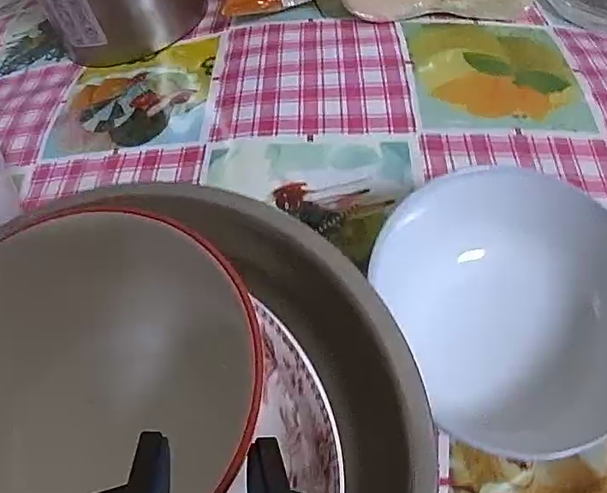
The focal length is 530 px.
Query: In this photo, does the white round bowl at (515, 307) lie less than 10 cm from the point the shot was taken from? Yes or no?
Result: No.
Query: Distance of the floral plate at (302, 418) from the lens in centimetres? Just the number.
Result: 16.3
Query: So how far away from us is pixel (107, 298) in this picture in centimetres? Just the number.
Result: 14.9
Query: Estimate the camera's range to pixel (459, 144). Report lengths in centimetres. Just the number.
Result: 28.6
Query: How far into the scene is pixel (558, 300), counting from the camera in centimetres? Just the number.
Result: 20.7
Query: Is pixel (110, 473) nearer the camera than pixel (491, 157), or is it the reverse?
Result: pixel (110, 473)
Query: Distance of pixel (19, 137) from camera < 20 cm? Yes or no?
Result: No.
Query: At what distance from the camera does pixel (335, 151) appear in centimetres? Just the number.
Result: 29.2
